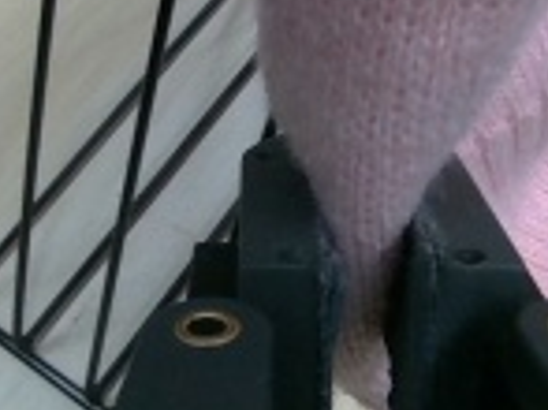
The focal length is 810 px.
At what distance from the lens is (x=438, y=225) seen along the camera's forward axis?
86 mm

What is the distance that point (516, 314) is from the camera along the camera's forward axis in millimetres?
79

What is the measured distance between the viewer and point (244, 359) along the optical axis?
0.069 metres

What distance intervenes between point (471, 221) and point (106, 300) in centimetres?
16.8

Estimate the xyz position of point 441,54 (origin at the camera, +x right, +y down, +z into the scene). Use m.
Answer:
(0.015, -0.014, 0.073)

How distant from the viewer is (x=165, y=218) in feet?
1.009

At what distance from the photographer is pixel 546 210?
15.9cm

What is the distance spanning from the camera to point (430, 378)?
0.263ft

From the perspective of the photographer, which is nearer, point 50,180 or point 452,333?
point 452,333

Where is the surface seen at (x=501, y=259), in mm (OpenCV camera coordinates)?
(23, 5, 81)

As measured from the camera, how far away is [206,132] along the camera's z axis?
322 millimetres

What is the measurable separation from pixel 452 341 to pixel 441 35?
30 millimetres

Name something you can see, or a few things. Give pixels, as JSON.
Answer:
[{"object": "wire rack", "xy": [98, 76]}]

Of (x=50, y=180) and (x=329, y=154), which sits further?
(x=50, y=180)

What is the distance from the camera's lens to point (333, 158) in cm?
8.5

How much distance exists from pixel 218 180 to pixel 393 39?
9.60 inches
